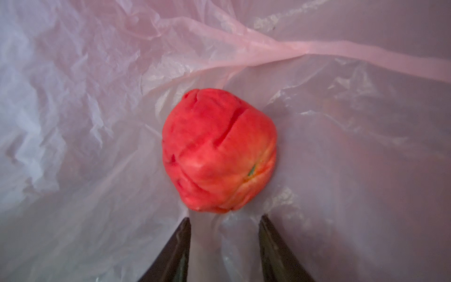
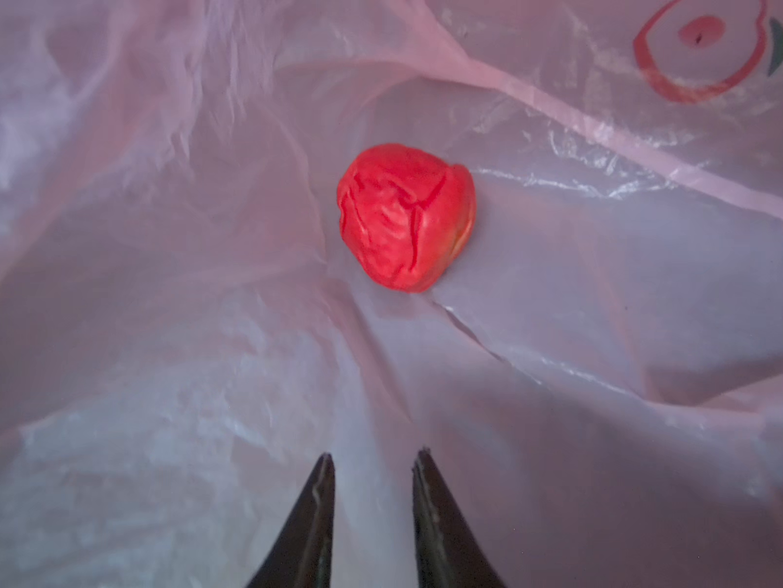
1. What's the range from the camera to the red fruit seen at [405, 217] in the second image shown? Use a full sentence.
The red fruit seen at [405, 217] in the second image shown sits 160 millimeters from the camera.
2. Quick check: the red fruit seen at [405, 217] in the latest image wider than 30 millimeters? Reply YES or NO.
YES.
